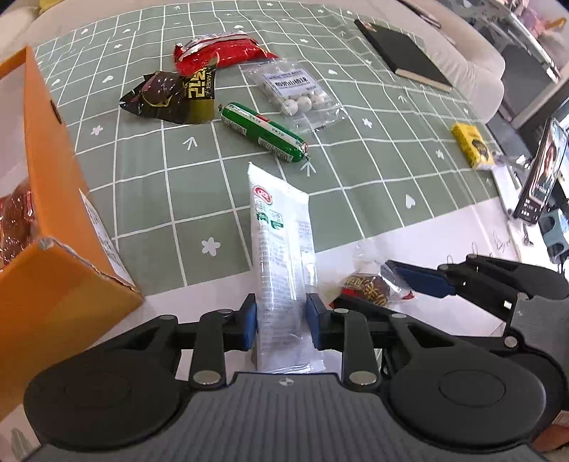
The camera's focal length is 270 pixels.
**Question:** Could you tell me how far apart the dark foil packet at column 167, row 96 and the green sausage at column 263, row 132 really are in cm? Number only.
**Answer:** 9.7

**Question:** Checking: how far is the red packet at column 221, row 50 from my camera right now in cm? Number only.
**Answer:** 23.8

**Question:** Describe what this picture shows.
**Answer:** A black gripper reaches over a table with a green checked cloth, where several wrapped snacks lie near an orange box.

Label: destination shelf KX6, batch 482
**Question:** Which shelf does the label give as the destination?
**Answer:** Shelf KX6

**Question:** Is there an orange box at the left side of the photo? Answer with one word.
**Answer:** Yes

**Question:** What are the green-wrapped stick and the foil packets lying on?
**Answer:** A green checked tablecloth

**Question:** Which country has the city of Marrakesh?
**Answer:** Marrakesh is in Morocco.

